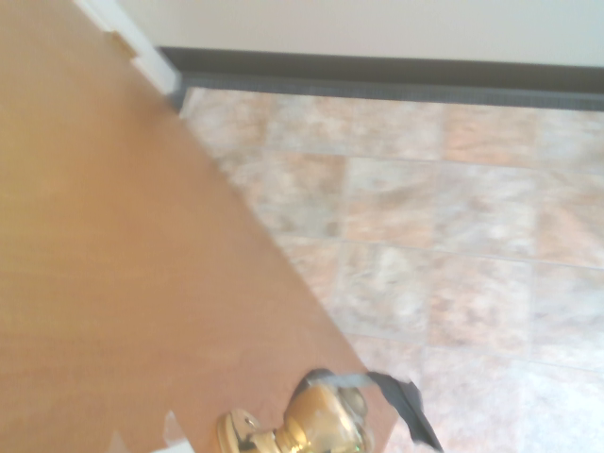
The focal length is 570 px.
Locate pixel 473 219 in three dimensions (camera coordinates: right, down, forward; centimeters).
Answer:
(37.1, -0.4, 125.3)

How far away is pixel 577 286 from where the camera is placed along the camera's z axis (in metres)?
1.176

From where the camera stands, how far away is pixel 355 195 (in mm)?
1319

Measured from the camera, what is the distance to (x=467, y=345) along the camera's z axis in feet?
3.877

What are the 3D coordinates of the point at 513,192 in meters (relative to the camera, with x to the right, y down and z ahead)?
(0.459, -0.063, 1.256)

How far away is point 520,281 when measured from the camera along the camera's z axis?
3.930 ft

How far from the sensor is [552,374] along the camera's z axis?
44.63 inches

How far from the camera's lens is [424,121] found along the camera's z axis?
1.345m

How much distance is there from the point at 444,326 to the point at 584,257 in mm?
319

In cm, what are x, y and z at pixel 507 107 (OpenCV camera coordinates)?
(46.2, -25.9, 130.7)

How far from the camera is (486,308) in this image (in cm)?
119.6

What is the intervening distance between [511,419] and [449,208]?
0.447 meters

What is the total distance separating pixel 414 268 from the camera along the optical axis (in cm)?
124.7

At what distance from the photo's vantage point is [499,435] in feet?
3.669

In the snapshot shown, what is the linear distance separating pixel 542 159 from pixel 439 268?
33.3 centimetres

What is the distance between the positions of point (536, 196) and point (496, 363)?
1.210ft

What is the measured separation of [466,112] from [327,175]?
13.82 inches

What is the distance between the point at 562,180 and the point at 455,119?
267 mm
